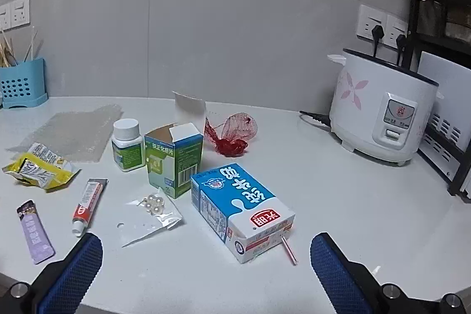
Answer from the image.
[INFO] which nearer the green box or the rice cooker: green box
[INFO] width across the green box (inches): 2.7
[INFO] the blue milk carton/the white pill bottle farther from lens: white pill bottle
[INFO] direct distance the rice cooker near x=383, y=110–the green box near x=176, y=160 (inches): 14.6
[INFO] Euclidean distance the white pill bottle near x=128, y=146 to the blue milk carton near x=241, y=211 (inches): 7.2
[INFO] the blue milk carton width estimate (inches): 2.9
